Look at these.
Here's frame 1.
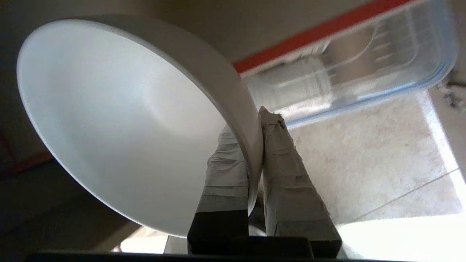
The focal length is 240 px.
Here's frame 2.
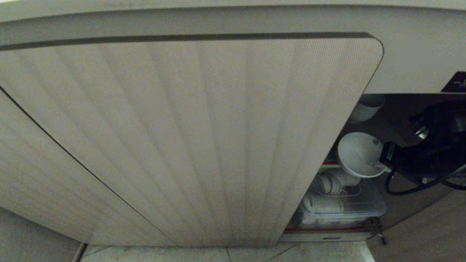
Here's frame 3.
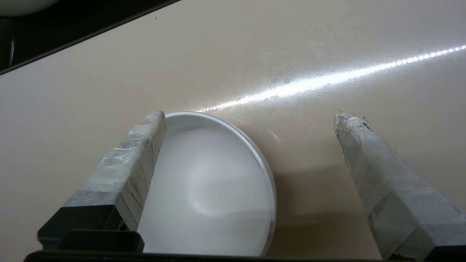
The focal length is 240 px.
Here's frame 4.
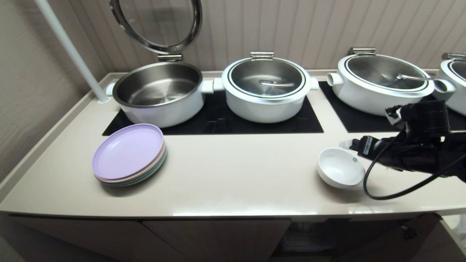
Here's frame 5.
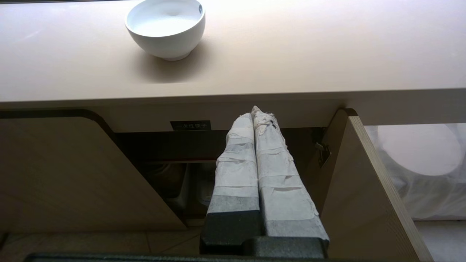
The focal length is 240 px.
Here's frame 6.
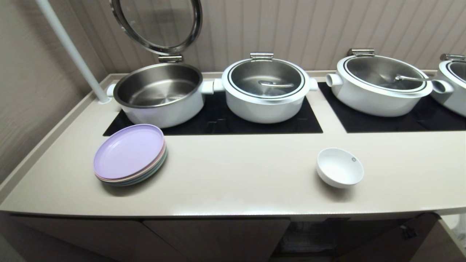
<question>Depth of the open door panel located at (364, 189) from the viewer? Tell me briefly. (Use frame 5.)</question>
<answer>About 34.0 centimetres.</answer>
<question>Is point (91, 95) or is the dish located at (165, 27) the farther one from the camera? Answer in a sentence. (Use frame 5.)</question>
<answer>That would be the dish located at (165, 27).</answer>
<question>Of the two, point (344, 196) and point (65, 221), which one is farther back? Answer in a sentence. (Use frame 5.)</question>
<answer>Point (65, 221) is further away.</answer>
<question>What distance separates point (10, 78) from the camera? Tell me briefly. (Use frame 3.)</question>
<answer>29.8 centimetres or so.</answer>
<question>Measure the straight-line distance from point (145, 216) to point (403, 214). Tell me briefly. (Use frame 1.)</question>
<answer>About 64.0 centimetres, straight-line.</answer>
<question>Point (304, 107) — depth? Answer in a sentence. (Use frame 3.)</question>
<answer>It's roughly 18.9 centimetres from the lens.</answer>
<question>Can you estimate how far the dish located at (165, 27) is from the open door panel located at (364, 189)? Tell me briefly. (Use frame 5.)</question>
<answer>Estimated: 39.9 centimetres.</answer>
